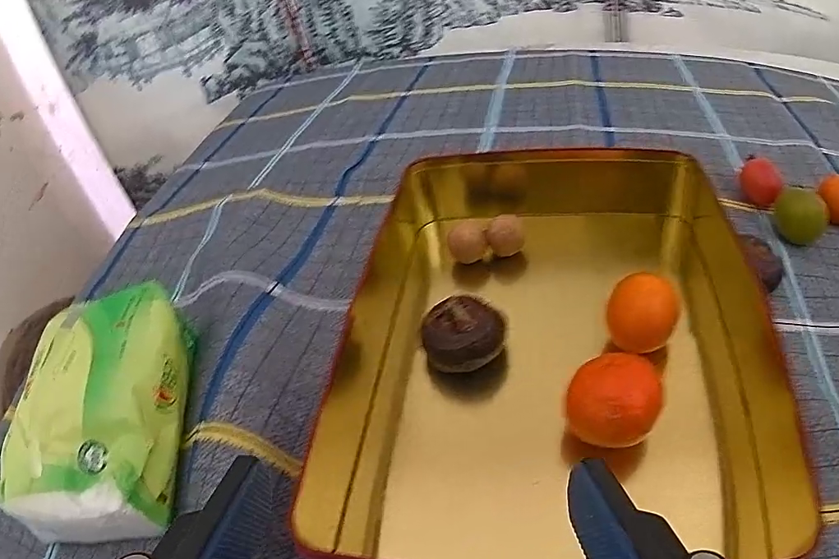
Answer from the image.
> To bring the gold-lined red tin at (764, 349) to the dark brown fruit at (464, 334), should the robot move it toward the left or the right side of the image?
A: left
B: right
A: left
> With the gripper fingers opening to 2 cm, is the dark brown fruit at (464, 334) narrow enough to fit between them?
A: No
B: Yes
A: No
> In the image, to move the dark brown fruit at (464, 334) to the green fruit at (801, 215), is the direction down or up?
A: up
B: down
A: up
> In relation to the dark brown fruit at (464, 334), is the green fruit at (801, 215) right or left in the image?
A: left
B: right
B: right
